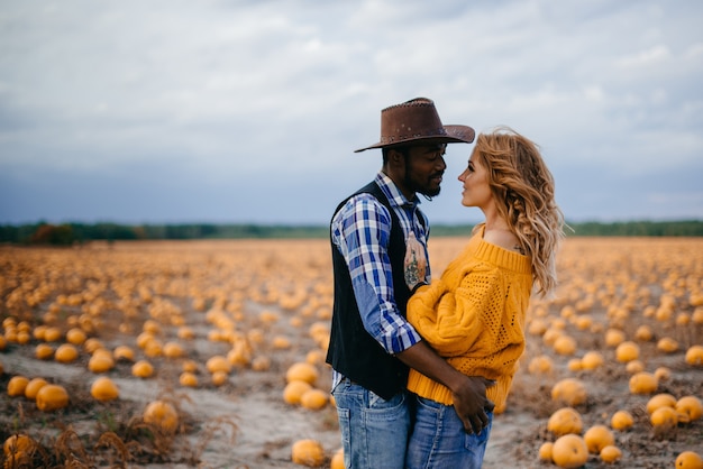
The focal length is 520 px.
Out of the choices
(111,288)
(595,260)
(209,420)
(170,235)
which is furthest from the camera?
(170,235)

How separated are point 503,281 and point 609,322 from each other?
30.6ft

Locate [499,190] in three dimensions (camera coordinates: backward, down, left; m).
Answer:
(-2.31, -0.20, -0.65)

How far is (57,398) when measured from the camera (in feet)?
18.7

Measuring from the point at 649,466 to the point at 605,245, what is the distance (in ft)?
119

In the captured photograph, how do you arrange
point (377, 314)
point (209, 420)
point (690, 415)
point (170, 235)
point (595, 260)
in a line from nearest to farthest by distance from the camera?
1. point (377, 314)
2. point (690, 415)
3. point (209, 420)
4. point (595, 260)
5. point (170, 235)

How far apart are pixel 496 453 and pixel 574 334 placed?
217 inches

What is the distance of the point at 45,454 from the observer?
12.5 feet

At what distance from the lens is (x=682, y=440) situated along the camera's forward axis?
464 centimetres

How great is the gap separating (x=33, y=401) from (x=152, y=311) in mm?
5844

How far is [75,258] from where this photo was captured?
27.3 meters

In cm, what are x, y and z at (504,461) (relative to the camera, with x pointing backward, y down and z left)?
(-469, 204, -138)

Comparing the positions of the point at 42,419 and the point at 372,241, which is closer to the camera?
the point at 372,241

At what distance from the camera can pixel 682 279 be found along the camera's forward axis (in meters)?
14.1

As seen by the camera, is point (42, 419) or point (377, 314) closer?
point (377, 314)

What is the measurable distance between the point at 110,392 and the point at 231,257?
27.2 m

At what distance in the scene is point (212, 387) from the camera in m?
7.21

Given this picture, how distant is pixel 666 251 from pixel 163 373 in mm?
25974

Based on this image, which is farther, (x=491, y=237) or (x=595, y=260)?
(x=595, y=260)

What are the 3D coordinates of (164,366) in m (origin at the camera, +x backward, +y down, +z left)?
(-8.07, 2.04, 2.89)

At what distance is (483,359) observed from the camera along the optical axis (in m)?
2.20

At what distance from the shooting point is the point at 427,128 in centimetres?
238

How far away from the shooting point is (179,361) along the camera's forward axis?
828 centimetres
